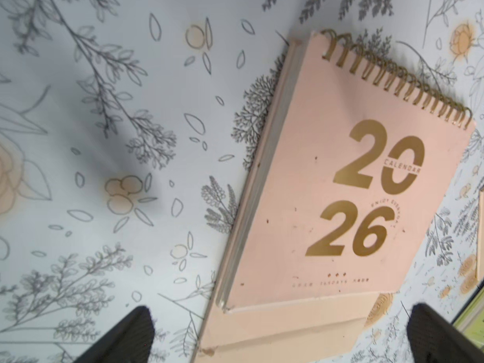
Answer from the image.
The up/down offset of the peach-pink spiral-bound calendar @ (364, 142) from the tool axis, in the end effector's frame, is 3.3 cm up.
The horizontal offset in the image from the tool tip to the peach-pink spiral-bound calendar @ (364, 142) is 4.7 cm to the right.
The along-axis distance from the fingertips to the peach-pink spiral-bound calendar @ (364, 142) works out to 7.3 cm.
